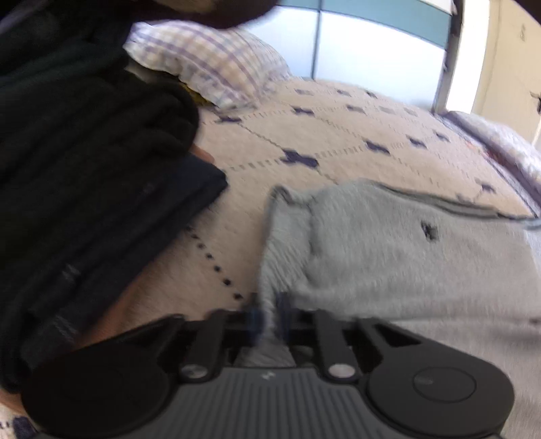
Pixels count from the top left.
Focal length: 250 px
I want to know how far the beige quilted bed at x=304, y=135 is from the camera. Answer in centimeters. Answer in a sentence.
From the lens, the beige quilted bed at x=304, y=135 is about 45.6 cm away.

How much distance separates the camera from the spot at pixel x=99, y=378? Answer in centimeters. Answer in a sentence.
The distance between the lens and the spot at pixel x=99, y=378 is 4.8 cm.

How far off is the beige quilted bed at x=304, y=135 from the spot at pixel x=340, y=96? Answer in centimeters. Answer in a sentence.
Measured in 3D, the distance from the spot at pixel x=340, y=96 to the beige quilted bed at x=304, y=135 is 50.7 cm.

